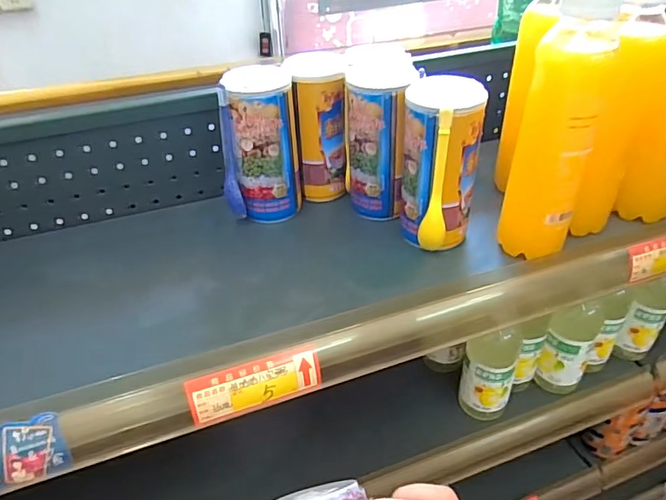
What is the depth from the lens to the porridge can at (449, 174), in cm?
44.6
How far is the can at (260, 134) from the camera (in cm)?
49.6
